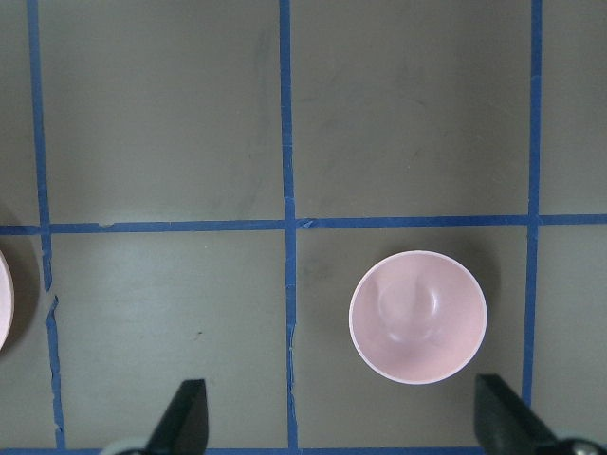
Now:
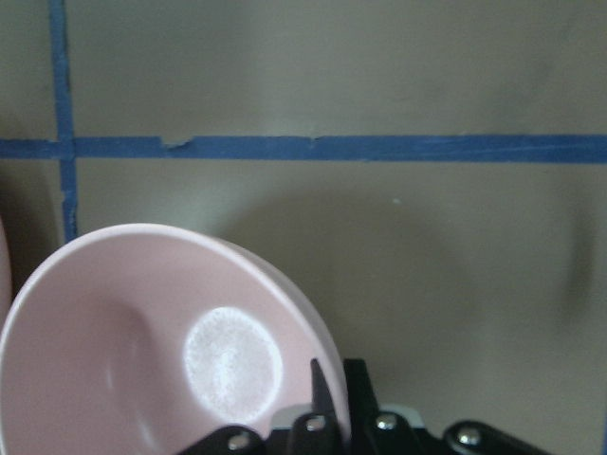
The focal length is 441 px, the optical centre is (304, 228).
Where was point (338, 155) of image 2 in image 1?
[180, 229]
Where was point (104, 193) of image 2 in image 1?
[67, 250]
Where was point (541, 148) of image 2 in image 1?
[255, 224]
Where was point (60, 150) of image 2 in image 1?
[41, 230]
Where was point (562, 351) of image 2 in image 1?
[271, 298]
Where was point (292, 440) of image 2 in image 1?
on the gripper
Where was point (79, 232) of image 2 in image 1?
[52, 270]
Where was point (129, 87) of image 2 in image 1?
[80, 201]
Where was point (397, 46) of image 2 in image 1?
[201, 187]
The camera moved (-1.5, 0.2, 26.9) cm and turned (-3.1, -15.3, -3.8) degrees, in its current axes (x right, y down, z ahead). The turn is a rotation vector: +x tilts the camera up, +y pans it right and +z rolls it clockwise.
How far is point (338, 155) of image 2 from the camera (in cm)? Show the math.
In image 1: (180, 229)
Lens distortion: small
With the camera's turn undone = (180, 229) rotated by (3.1, 15.3, 3.8) degrees = (302, 201)
Shift in y = 201 - 155 = 46 px
Pixels from centre = 201 - 228 = -27 px
Depth = (focal length * move down - pixels from centre * move ahead) / shift = (441 * 0.2 - (-27) * 26.9) / 46 = (88.2 - (-726.3)) / 46 = 814.5 / 46 = 17.7 cm
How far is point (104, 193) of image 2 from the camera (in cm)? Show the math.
In image 1: (67, 250)
Lens distortion: small
With the camera's turn undone = (67, 250) rotated by (3.1, 15.3, 3.8) degrees = (202, 214)
Shift in x = 202 - 104 = 98 px
Pixels from centre = 202 - 304 = -102 px
Depth = (focal length * move right - pixels from centre * move ahead) / shift = (441 * (-1.5) - (-102) * 26.9) / 98 = (-661.5 - (-2743.8)) / 98 = 2082.3 / 98 = 21.2 cm
